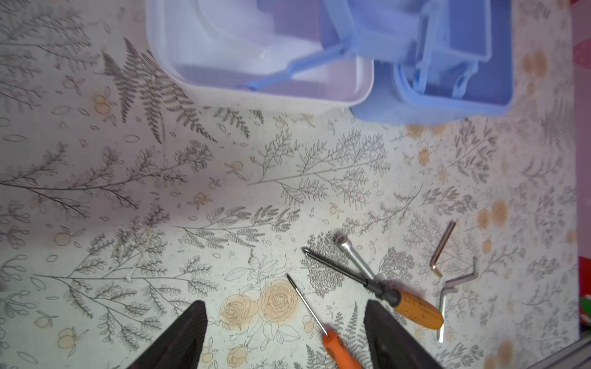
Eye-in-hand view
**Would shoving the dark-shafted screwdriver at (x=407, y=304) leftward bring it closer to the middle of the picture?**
yes

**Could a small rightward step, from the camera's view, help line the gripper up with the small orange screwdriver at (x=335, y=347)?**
yes

